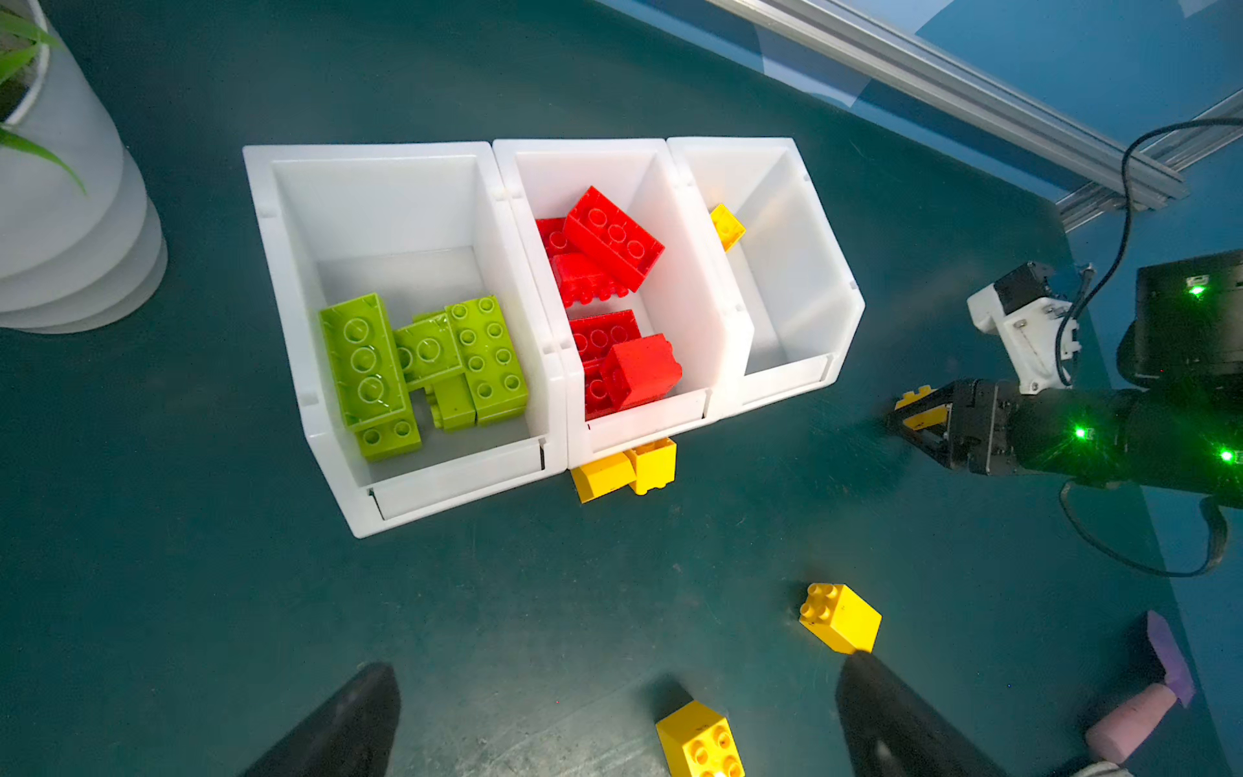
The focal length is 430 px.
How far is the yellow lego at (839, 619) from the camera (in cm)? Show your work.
True size: about 4.0 cm
Edges: (822, 640), (858, 596)
Size in the image = sqrt((858 - 822)^2 + (640 - 596)^2) = 57 px
Distance = focal length * true size / size in the image = 430 * 4.0 / 57 = 30.2 cm
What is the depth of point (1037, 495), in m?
0.46
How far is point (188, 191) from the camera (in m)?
0.27
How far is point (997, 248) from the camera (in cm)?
55.1
